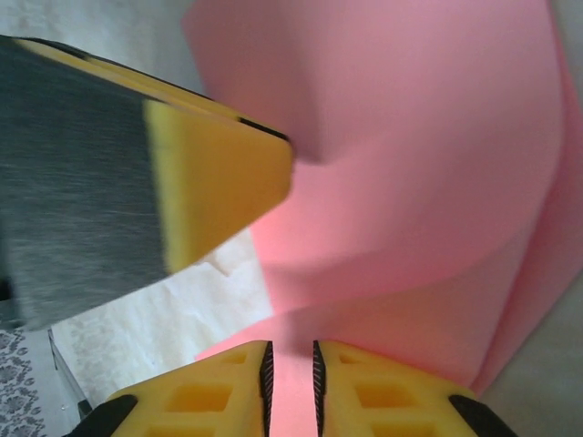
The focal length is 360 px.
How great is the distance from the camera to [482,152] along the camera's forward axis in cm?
7.0

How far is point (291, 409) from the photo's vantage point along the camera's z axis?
134 mm

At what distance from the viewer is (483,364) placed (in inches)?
3.08

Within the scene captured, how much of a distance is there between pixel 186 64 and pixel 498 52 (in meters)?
0.12

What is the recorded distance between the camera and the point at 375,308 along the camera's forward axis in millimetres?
97

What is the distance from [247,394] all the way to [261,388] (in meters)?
0.02

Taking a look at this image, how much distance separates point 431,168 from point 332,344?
0.152ft

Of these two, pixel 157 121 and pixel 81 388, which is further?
pixel 81 388

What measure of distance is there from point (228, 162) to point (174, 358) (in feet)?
0.57

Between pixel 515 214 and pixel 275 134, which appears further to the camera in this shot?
pixel 275 134

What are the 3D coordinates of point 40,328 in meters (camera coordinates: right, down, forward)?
(-0.053, 0.022, 0.074)

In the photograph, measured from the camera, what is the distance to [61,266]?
0.07 metres

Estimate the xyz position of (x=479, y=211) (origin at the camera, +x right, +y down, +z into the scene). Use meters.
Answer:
(0.038, -0.002, 0.073)

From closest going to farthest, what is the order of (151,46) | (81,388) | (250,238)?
(250,238) → (151,46) → (81,388)

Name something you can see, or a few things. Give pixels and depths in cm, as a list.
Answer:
- sheet (410,137): 8.1 cm

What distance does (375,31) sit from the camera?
0.08 m

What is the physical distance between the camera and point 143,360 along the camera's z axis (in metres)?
0.25

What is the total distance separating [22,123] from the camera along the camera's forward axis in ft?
0.20
